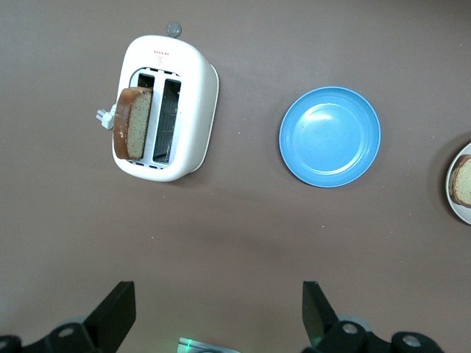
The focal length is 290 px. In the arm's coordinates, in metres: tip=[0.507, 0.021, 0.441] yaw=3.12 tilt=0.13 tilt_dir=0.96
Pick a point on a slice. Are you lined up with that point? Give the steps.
Slice: at (133, 107)
Where the gripper would land: (248, 167)
Offset right in the picture ≈ -0.146 m
Offset up in the picture ≈ 0.116 m
Picture right, in the arm's axes = (cos(yaw), sin(yaw)) = (cos(3.12), sin(3.12)) = (-1.000, 0.022)
Picture up, in the arm's axes = (-sin(yaw), cos(yaw)) = (-0.022, -1.000)
Move = offset right * picture right + offset up * picture up = -0.146 * (-1.000, 0.022) + 0.116 * (-0.022, -1.000) = (0.143, -0.119) m
Target = tip + move = (0.507, 0.021) + (0.143, -0.119) = (0.650, -0.098) m
Distance to move = sqrt(0.143^2 + (-0.119)^2) = 0.186 m
Lined up (within 0.02 m)? 0.186 >= 0.02, so no
